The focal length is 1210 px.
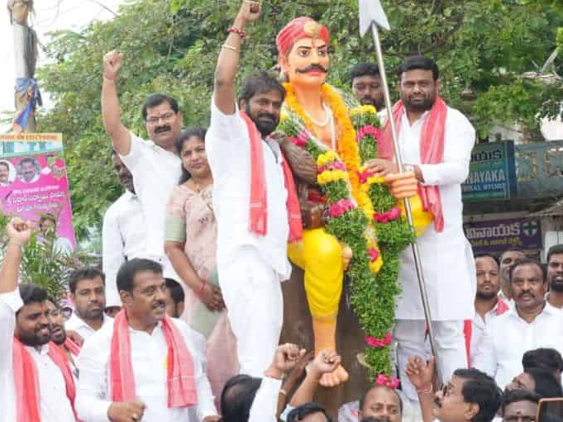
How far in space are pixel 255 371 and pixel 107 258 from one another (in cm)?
190

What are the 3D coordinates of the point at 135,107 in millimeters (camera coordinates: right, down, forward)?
(-1637, -1156, 13618)

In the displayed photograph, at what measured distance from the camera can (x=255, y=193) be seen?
653 centimetres

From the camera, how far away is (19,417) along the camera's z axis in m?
5.72

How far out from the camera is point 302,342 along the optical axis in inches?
280

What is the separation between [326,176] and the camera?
680 centimetres

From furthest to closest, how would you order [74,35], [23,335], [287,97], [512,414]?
[74,35] → [287,97] → [23,335] → [512,414]

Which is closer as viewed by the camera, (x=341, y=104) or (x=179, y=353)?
(x=179, y=353)

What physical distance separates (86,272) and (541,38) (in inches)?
414

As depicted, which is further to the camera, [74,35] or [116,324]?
[74,35]

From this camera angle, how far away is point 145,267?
236 inches

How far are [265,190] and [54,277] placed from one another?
185 inches

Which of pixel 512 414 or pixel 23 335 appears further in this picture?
pixel 23 335

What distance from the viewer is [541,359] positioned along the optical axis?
6.01 metres

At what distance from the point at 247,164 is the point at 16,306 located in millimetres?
1552

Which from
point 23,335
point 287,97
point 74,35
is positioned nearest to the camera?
point 23,335

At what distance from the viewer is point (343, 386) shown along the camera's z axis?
7.16 m

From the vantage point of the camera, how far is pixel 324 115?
7.05 metres

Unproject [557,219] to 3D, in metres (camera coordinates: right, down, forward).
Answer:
(4.28, 0.13, 18.66)

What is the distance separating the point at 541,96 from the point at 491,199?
17.9 feet

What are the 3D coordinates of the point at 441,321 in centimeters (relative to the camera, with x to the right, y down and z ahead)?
(96, 67, 724)

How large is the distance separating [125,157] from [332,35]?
16.3 feet

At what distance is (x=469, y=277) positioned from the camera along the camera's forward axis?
7.23 metres
